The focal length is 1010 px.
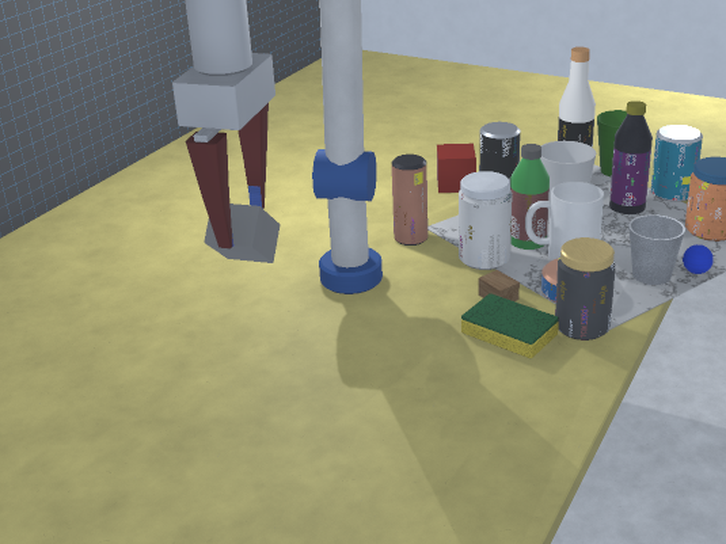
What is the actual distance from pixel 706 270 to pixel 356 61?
22.80 inches

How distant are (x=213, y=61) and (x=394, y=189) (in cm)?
67.4

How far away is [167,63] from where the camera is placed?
1896 millimetres

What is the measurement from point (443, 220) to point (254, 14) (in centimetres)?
75.2

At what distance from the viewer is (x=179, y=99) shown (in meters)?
0.87

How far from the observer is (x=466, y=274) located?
1465 mm

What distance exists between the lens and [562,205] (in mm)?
1422

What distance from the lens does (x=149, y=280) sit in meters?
1.50

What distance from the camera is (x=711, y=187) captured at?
1469 millimetres

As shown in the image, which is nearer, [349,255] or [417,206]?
[349,255]

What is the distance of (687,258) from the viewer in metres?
1.42

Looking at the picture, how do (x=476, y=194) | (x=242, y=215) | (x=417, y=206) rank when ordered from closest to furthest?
(x=242, y=215), (x=476, y=194), (x=417, y=206)

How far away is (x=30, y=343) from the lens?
1363 mm

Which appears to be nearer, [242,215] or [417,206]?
[242,215]

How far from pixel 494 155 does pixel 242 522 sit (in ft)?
2.61

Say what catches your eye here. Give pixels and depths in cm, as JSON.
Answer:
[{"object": "sponge", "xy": [510, 324], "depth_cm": 129.3}, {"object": "cup", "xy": [654, 253], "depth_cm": 137.6}, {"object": "block", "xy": [453, 166], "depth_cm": 168.1}, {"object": "bottle", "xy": [631, 162], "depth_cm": 155.8}]

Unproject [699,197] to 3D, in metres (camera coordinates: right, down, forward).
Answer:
(0.508, -0.113, 1.489)

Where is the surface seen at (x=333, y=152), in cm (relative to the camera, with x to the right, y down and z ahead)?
(-4.0, -16.0, 135.1)
